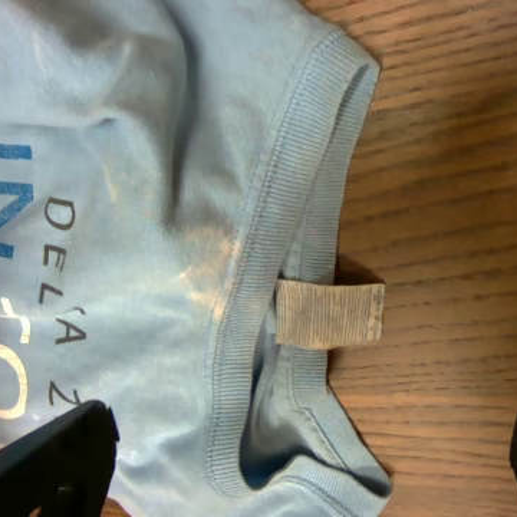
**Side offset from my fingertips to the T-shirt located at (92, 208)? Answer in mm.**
85 millimeters to the left to line up with the T-shirt located at (92, 208).

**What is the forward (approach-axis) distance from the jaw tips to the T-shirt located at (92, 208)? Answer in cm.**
9.7 centimeters forward.

